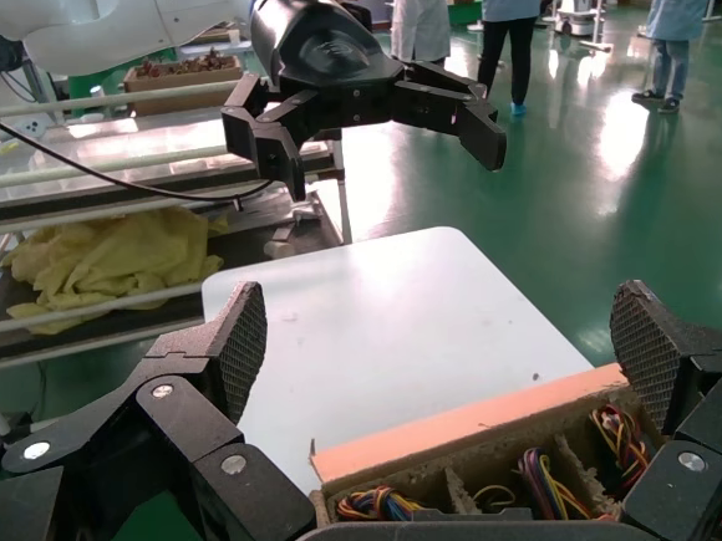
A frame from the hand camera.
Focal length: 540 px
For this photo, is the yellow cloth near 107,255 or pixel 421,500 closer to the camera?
Pixel 421,500 is the nearer one.
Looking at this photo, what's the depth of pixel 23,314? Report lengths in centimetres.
Its depth is about 155.1 centimetres.
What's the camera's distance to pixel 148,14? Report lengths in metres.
Maybe 0.532 metres.
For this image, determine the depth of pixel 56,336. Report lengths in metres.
Roughly 1.594 metres from the viewpoint.
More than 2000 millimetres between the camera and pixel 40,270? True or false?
false
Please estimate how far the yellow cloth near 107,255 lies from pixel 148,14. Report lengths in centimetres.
roughly 117.9 centimetres
